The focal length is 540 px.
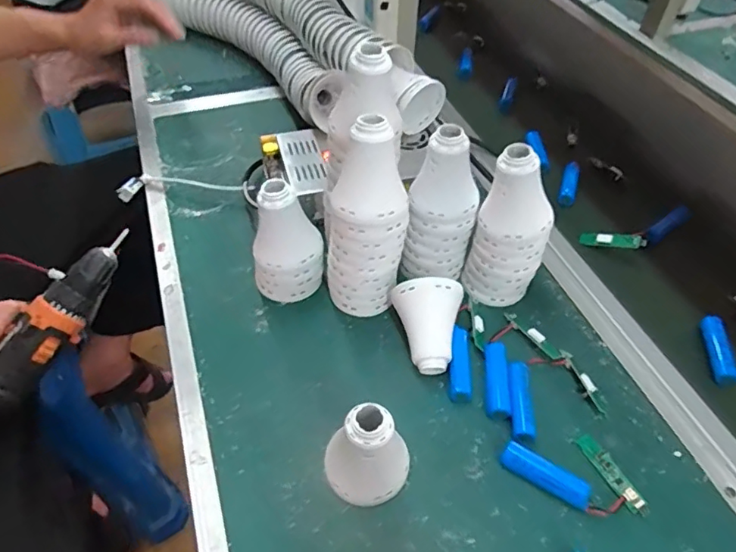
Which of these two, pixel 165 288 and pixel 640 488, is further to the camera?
pixel 165 288

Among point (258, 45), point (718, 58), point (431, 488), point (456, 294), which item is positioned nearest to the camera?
point (431, 488)

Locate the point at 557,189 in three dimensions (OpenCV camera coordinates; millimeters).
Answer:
(231, -105, 650)

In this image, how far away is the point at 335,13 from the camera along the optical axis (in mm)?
674

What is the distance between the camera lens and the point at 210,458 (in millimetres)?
425

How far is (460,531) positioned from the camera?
0.395m

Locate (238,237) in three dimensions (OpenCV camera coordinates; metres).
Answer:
(-0.142, -0.042, 0.588)

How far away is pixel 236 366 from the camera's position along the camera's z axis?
1.596 feet

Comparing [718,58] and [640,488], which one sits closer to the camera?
[640,488]

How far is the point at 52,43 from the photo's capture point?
2.434ft

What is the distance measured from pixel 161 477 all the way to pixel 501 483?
0.845 m

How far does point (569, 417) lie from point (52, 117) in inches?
90.06

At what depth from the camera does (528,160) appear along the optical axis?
43.3 cm

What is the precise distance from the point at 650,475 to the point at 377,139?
33.9 cm

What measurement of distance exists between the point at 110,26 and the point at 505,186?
56.8 cm

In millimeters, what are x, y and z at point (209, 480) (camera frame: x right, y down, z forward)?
(-121, 156, 414)

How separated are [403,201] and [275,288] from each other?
0.534 feet

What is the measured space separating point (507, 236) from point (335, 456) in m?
0.233

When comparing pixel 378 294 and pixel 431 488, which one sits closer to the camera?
pixel 431 488

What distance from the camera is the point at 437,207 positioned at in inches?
18.86

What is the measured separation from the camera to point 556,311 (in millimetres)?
533

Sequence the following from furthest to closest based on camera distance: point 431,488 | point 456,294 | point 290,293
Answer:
point 290,293 > point 456,294 > point 431,488

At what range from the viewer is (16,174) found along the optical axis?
0.810 metres
